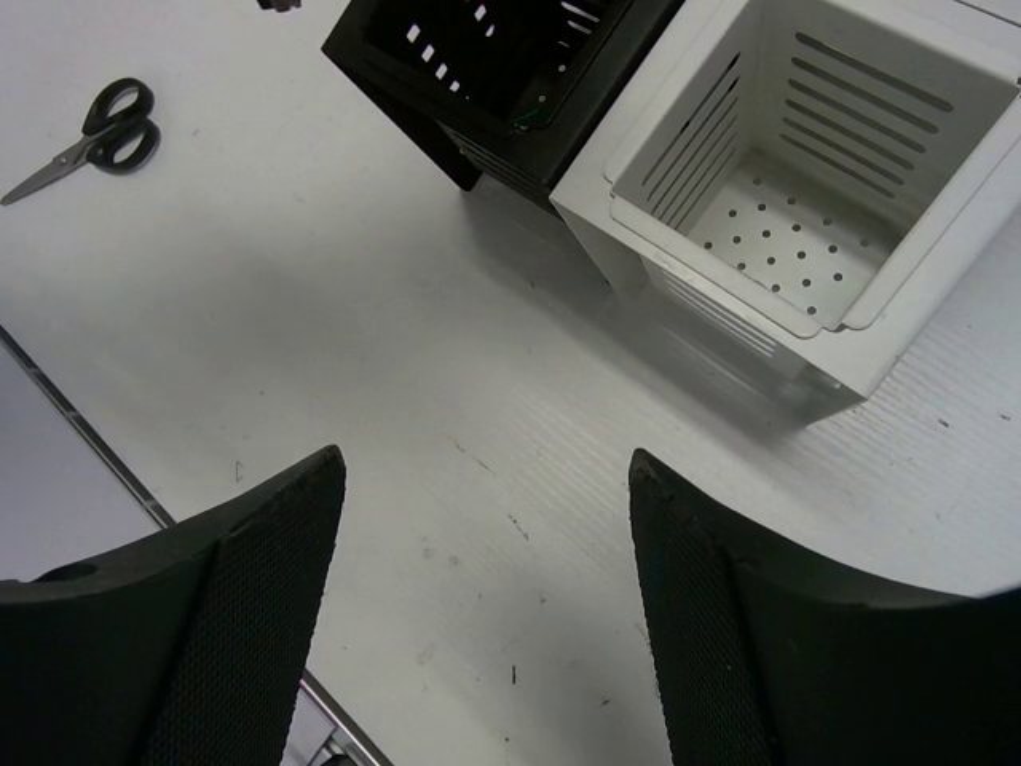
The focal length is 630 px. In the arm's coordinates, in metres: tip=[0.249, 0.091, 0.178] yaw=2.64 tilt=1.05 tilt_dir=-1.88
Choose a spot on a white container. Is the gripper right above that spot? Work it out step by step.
White container: at (817, 150)
Going straight down, the gripper lands at: (605, 468)
Error right in the picture ~ 0.094 m
Error up in the picture ~ 0.122 m
Picture right, in the arm's axes = (cos(yaw), sin(yaw)) = (cos(2.64), sin(2.64)) = (-0.877, 0.481)
Picture up, in the arm's axes = (-sin(yaw), cos(yaw)) = (-0.481, -0.877)
Move = error right * picture right + error up * picture up = 0.094 * (-0.877, 0.481) + 0.122 * (-0.481, -0.877) = (-0.141, -0.062) m
Target = tip + move = (0.249, 0.091) + (-0.141, -0.062) = (0.108, 0.029) m
Length of the move = sqrt((-0.141)**2 + (-0.062)**2) = 0.154 m
Lined up (within 0.02 m)? 0.154 >= 0.02, so no
